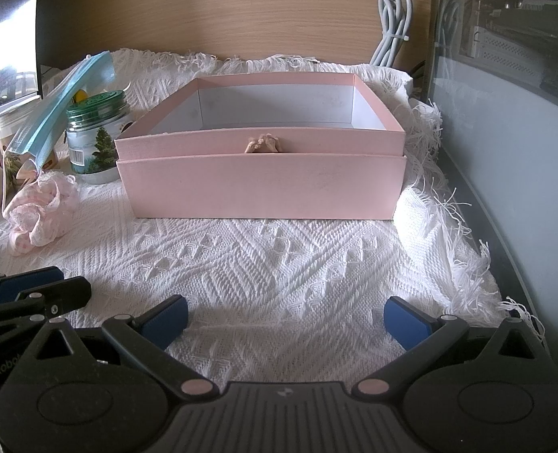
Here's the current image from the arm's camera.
pixel 447,79 vs pixel 254,311 depth delta	3.3 inches
pixel 107,32 vs pixel 334,315 depth delta	8.8 inches
pixel 262,29 vs pixel 358,437 depth delta	12.2 inches
pixel 154,32 depth	14.5 inches
direct distance pixel 447,79–pixel 254,311	10.7 inches
pixel 107,32–pixel 262,29 distance	10.9 inches
distance pixel 358,437 to pixel 334,315	4.1 inches
